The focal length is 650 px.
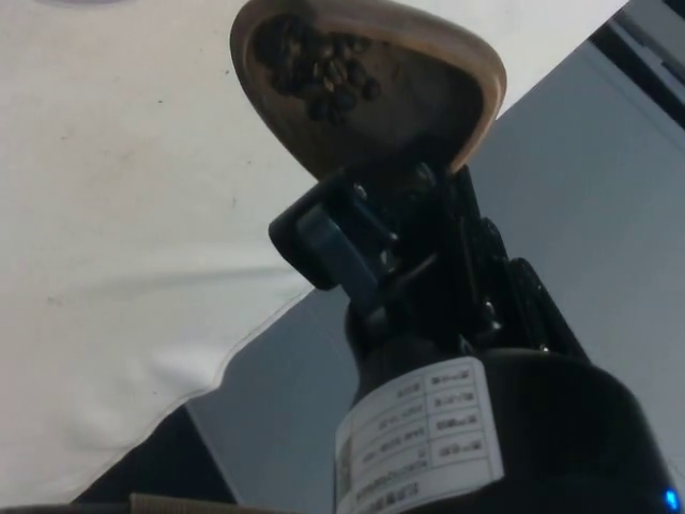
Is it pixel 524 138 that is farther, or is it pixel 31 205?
pixel 524 138

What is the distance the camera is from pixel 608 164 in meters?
1.158

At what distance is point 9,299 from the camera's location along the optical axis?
19.68 inches

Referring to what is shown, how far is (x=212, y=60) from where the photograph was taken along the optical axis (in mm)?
424

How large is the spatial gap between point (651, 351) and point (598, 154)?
38.4cm

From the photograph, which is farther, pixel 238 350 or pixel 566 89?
pixel 566 89

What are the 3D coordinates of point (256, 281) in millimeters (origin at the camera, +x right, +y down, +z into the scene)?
(-98, 14, 725)

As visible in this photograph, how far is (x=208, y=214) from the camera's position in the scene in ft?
1.851

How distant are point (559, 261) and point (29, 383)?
968 mm

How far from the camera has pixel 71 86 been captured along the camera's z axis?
1.240 feet

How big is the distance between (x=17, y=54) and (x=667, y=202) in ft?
3.514

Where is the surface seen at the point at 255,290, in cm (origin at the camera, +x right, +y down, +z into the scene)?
(-10.2, 2.5, 74.4)

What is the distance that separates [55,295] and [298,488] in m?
0.870

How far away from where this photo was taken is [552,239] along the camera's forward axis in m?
1.248

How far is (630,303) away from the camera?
122.5 centimetres

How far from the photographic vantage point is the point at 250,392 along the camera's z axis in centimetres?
127.5

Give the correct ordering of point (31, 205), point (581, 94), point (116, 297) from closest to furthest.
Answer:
point (31, 205) → point (116, 297) → point (581, 94)
